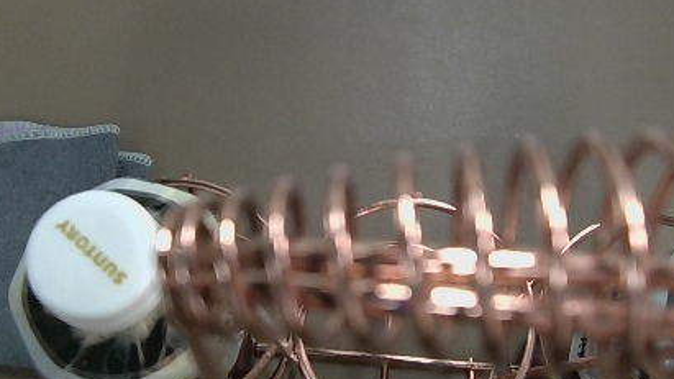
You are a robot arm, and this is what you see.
How far into the scene is the cap located at column 91, row 264, counting from the camera? No need to be exact. Tell me briefly.
0.17 m or so.

Tell me if the cap located at column 91, row 264 is wider than 0.05 m. Reply YES or NO.
NO

